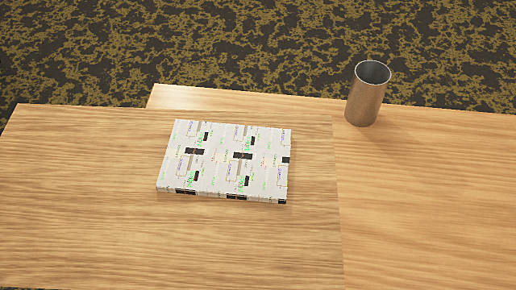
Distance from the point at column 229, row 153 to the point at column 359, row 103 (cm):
24.5
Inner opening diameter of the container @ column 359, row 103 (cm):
5.8
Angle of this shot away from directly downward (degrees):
37
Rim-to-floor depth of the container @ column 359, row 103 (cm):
10.9
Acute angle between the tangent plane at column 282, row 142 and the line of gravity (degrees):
90
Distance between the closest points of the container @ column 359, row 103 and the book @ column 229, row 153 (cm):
11.1
